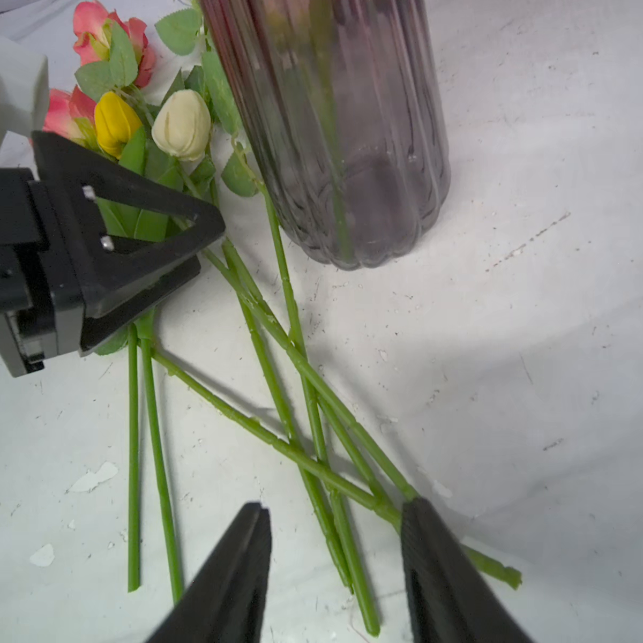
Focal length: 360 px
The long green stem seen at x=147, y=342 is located 18.6 centimetres from the end effector's fingertips.
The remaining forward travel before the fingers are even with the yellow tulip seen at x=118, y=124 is 24.7 centimetres.
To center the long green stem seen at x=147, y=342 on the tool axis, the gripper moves 12.1 centimetres left and 3.1 centimetres down.
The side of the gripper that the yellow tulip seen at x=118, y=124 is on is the left.
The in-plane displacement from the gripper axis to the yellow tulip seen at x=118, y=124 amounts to 16.8 centimetres left and 8.7 centimetres up.
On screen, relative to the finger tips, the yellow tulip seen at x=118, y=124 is higher.
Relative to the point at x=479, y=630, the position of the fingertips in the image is higher.
